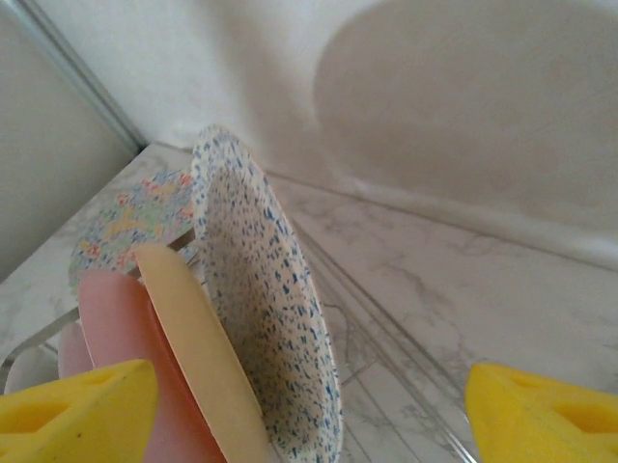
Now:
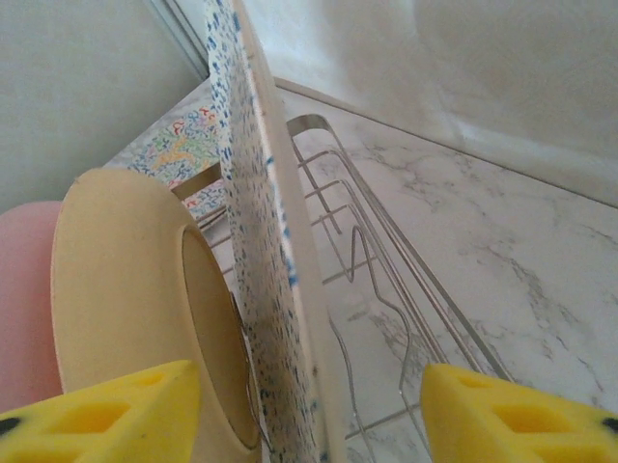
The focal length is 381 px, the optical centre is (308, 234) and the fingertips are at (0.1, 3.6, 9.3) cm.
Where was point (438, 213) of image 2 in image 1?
[352, 245]
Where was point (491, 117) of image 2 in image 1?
[376, 177]
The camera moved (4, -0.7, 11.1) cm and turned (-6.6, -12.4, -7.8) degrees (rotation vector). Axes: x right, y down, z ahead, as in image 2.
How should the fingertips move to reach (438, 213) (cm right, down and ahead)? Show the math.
Match in image 1: (352, 245)
Lens distortion: small
Corrected for the turn = (352, 245) rotated by (6.6, 12.4, 7.8) degrees = (440, 212)
Shift in x = 440 − 438 = 2 px, too small to triangulate
Depth ≈ 31.7 cm
Right of the camera = (x − centre x) × depth ÷ focal length = (438 − 308) × 31.7 ÷ 381 = 10.8 cm
Down from the camera = (y − centre y) × depth ÷ focal length = (213 − 234) × 31.7 ÷ 381 = -1.7 cm
From the fingertips = (right, down, depth) − fingertips = (10.8, -1.7, 31.7) − (0.1, 3.6, 9.3) = (10.7, -5.3, 22.4) cm
Between the fingers? no
